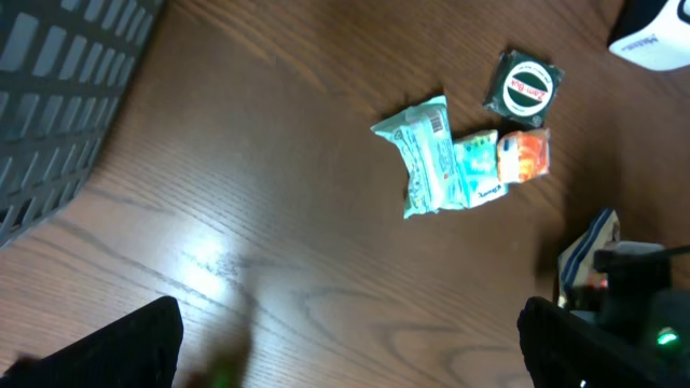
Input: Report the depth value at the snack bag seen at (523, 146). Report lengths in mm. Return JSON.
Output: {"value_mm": 353}
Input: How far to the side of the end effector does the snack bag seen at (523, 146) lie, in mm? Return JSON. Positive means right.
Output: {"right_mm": 178}
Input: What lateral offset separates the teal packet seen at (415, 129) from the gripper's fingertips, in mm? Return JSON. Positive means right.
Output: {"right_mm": 68}
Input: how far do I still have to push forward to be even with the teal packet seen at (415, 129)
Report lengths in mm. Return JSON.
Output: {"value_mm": 270}
